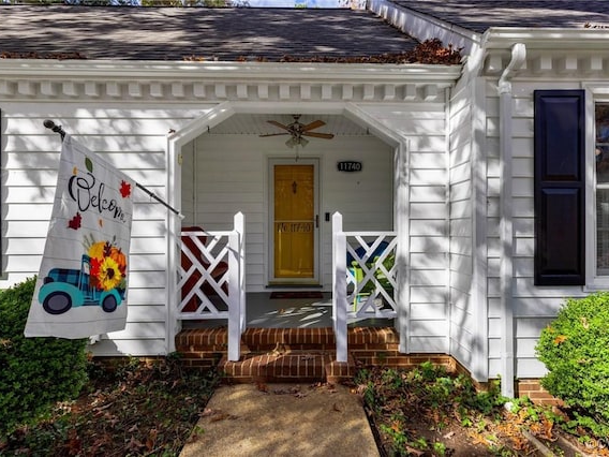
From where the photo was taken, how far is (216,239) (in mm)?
3511

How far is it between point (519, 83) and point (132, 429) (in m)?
4.03

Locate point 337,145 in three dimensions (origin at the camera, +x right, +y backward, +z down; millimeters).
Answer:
(520, -5609, -1313)

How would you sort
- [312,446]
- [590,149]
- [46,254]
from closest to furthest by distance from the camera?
1. [46,254]
2. [312,446]
3. [590,149]

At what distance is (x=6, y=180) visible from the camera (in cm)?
334

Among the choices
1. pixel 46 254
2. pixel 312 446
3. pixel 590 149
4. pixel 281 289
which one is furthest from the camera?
pixel 281 289

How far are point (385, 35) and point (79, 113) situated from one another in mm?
3506

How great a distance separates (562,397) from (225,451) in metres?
2.43

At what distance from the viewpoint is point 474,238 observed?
289 cm

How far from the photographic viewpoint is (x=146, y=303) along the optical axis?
340 cm

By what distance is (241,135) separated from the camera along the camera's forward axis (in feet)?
18.3

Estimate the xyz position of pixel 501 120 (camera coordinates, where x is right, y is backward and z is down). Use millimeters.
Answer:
(1592, -2844, -871)

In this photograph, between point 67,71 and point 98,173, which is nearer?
point 98,173

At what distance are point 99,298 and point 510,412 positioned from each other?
316 cm

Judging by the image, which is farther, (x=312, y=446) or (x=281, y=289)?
(x=281, y=289)

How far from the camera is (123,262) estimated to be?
8.49 feet

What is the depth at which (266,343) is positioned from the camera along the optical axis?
11.5ft

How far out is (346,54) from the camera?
11.5 feet

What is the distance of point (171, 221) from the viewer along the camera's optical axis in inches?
135

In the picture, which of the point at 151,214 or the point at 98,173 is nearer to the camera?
the point at 98,173

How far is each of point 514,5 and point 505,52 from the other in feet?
8.55

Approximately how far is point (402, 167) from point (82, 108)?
3.09m

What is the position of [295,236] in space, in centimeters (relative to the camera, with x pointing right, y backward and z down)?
(-14, -575, 13)
